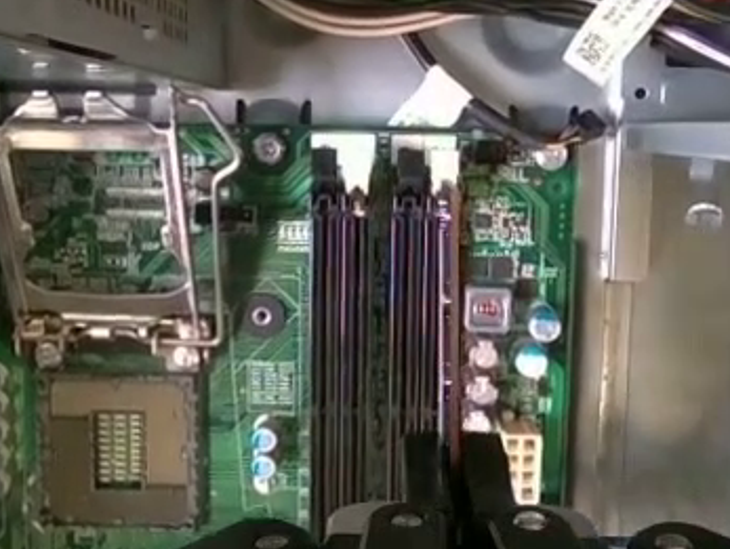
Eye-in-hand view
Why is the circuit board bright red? The circuit board is actually green, not red.
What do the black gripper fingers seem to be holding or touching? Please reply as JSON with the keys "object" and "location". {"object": "a thin upright memory stick", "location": "at the right side of the row of memory slots"}
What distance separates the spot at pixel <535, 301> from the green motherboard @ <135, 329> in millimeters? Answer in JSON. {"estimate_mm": 103}
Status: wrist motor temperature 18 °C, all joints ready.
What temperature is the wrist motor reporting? 18 °C
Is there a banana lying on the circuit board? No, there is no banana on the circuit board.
